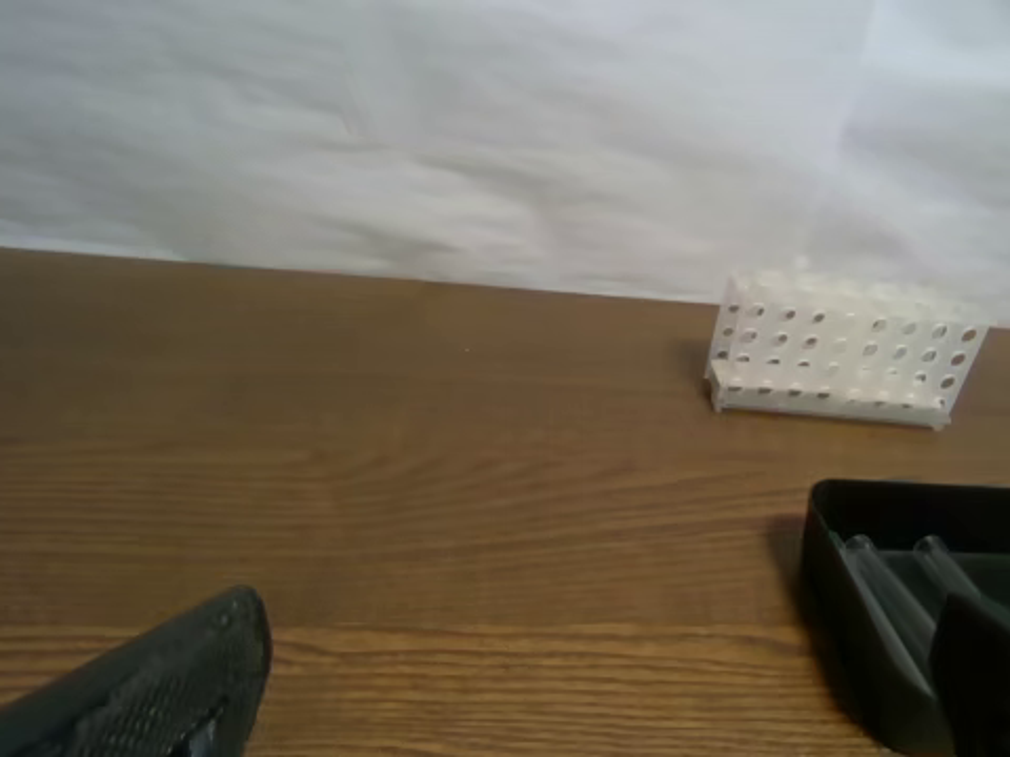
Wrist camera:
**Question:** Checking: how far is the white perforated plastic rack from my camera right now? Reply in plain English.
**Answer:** From where the picture was taken, the white perforated plastic rack is about 0.481 m away.

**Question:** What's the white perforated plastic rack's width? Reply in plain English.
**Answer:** The estimated width of the white perforated plastic rack is 0.098 m.

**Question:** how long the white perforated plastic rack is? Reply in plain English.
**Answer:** The physical length of the white perforated plastic rack comes to roughly 0.191 m.

